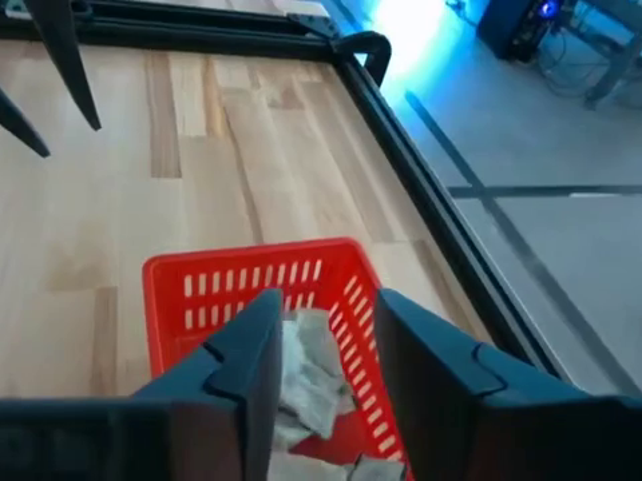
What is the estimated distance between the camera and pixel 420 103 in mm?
2342

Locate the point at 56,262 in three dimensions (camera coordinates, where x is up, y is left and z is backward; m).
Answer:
(-0.013, 0.157, -0.250)

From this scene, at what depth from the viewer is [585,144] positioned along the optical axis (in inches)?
95.76

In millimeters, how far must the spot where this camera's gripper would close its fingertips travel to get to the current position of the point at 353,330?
133

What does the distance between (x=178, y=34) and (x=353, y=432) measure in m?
0.419

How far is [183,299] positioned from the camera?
21.6cm

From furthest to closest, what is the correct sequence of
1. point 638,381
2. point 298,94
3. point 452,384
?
1. point 638,381
2. point 298,94
3. point 452,384

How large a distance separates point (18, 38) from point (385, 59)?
0.389m

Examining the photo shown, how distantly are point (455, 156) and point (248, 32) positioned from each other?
1732mm

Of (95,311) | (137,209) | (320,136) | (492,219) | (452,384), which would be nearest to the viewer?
(452,384)

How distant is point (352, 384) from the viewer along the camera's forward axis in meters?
0.236

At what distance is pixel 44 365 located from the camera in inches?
8.25

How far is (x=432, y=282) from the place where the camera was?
1.020ft

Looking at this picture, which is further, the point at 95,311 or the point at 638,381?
the point at 638,381

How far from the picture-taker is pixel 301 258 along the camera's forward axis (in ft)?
0.757

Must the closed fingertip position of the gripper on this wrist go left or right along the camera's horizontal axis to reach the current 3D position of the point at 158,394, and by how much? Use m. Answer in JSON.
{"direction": "left", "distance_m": 0.026}

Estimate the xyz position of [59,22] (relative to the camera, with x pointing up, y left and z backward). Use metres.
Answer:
(0.098, 0.117, -0.186)

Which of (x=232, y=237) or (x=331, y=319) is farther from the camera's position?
(x=232, y=237)

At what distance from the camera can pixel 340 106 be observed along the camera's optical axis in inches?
17.74

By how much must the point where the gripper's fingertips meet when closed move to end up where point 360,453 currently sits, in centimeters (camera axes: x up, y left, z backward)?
(-8.1, -1.4, -9.4)

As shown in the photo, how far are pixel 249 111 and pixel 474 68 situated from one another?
284.3cm

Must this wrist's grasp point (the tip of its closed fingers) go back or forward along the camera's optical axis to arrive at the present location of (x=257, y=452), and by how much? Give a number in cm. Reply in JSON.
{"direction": "back", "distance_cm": 3.8}

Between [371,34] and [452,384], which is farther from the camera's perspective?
[371,34]

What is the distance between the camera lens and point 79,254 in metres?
0.257

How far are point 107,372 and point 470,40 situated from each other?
140.44 inches

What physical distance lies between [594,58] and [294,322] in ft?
12.276

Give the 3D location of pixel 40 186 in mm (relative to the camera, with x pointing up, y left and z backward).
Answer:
(37, 192, -285)
